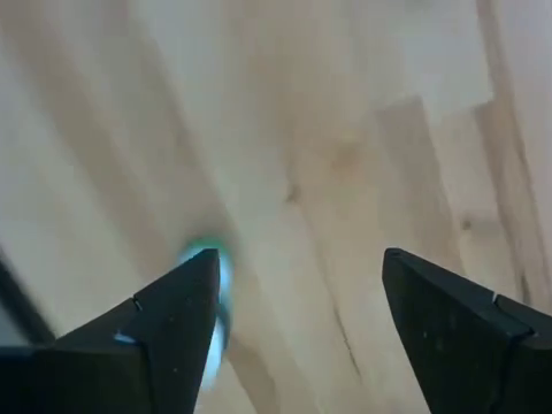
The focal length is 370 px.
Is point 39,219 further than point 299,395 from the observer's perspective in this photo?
No

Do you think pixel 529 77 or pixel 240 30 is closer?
pixel 240 30

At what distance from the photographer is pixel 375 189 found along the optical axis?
9.32 inches

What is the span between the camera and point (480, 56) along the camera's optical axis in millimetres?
217

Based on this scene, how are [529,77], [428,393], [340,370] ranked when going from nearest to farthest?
[428,393], [529,77], [340,370]

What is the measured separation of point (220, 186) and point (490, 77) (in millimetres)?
174

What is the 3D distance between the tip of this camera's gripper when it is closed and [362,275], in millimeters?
156

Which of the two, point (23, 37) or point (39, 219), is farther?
point (39, 219)

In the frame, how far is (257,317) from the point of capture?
0.846ft

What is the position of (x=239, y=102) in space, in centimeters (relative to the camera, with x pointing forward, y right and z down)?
(21.4, -2.1, -6.0)

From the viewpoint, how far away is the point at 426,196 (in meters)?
0.241

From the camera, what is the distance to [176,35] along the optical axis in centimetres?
20.1

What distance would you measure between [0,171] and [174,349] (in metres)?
0.208

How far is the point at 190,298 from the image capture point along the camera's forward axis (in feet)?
0.255

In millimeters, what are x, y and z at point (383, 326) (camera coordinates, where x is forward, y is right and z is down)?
(269, 77, 86)

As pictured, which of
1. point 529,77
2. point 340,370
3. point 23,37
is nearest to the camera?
point 23,37

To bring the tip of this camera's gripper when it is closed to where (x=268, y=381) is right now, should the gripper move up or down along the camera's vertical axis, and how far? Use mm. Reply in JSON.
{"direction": "down", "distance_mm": 110}

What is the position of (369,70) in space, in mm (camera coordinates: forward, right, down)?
(215, 54, -78)

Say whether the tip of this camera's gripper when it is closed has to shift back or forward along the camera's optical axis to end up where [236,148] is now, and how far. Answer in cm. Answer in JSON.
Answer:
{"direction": "forward", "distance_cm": 11.3}

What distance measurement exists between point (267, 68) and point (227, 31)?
0.029 meters

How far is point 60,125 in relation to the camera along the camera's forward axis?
210 mm

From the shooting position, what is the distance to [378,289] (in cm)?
25.9

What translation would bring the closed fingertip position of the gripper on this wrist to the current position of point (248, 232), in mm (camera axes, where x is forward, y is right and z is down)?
(129, -28, -2)

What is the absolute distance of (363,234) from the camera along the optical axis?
246mm

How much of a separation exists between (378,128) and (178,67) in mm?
121

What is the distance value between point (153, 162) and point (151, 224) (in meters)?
0.039

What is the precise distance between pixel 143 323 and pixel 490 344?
2.34 inches
